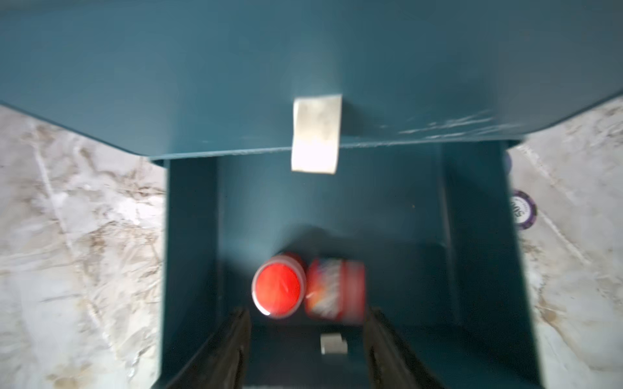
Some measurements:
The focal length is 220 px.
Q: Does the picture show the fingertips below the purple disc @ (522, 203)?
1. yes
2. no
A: 1
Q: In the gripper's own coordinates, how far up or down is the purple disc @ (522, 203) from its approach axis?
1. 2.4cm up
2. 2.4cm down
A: 2
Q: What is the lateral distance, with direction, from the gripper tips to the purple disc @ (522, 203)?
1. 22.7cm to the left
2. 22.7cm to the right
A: 2
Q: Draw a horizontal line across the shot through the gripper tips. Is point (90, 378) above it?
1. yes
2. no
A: 2
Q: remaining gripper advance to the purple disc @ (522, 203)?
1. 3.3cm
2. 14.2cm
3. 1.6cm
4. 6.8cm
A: 2
